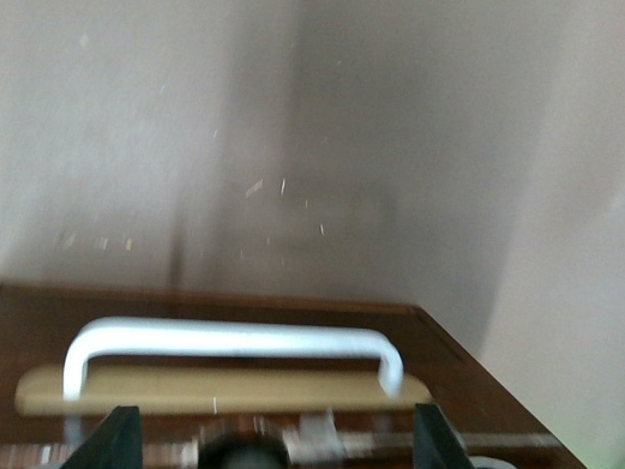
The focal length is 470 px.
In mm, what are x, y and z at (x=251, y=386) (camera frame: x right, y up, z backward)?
(-31, -78, -235)

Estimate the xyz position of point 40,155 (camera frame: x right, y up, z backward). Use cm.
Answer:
(-19.1, 5.5, -32.2)

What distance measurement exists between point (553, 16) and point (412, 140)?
0.490 ft

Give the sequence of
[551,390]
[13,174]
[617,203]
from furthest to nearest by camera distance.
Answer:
[551,390] > [617,203] > [13,174]

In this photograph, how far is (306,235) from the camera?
1.244 ft

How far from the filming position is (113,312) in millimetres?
327

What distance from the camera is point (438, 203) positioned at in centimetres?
39.6

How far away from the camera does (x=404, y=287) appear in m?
0.411

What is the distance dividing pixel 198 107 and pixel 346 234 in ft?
0.497

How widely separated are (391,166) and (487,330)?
19.0 centimetres

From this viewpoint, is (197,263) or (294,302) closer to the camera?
(197,263)

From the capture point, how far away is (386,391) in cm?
24.7

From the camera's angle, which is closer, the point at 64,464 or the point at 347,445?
the point at 64,464

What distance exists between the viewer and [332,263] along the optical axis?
39.1 centimetres

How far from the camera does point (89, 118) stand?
323mm

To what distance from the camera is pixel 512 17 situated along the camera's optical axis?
36.8 centimetres

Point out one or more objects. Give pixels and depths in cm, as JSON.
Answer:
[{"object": "white handle", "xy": [232, 343], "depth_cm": 22.9}]

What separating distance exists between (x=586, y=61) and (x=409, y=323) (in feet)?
0.862
